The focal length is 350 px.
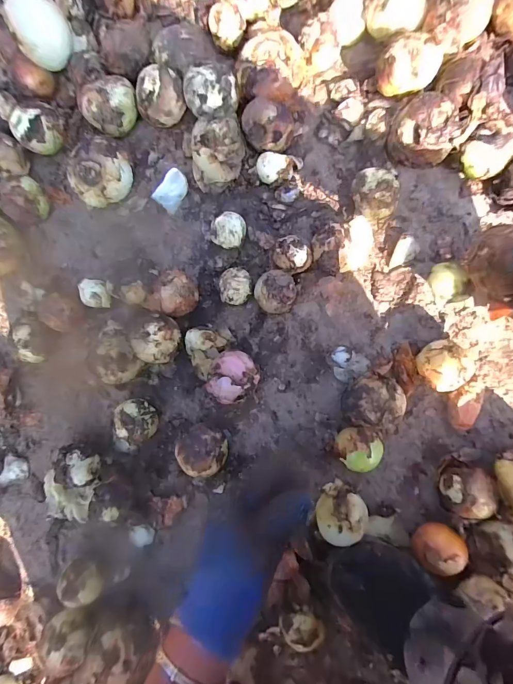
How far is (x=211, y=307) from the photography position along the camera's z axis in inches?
19.03

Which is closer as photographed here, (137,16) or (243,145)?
(243,145)

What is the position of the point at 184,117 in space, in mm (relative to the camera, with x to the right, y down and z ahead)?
(-103, -323, 501)

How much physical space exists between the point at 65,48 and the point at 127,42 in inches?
3.79

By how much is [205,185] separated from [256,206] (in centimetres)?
7.9

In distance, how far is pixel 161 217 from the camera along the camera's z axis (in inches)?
19.67

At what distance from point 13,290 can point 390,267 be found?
527mm

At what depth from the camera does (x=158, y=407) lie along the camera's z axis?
1.602 feet

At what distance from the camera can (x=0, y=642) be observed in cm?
47.1

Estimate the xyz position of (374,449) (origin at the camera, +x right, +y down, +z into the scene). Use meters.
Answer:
(0.140, 0.127, 0.414)

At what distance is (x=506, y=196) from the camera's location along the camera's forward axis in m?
0.429

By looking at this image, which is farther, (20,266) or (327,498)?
(20,266)

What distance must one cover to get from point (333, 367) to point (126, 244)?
342 mm

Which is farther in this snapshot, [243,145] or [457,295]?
[243,145]

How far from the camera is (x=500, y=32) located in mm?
443

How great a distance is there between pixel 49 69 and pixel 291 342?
506 millimetres

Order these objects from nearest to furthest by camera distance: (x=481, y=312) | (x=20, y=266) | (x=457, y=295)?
1. (x=457, y=295)
2. (x=481, y=312)
3. (x=20, y=266)

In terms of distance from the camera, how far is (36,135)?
470mm

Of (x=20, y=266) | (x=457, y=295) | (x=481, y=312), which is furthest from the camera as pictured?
(x=20, y=266)

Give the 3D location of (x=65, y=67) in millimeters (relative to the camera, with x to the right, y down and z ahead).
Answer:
(-272, -393, 499)

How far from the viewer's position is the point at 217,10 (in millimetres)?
461

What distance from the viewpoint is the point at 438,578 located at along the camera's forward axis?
0.400m

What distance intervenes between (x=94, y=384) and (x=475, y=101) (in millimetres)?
605
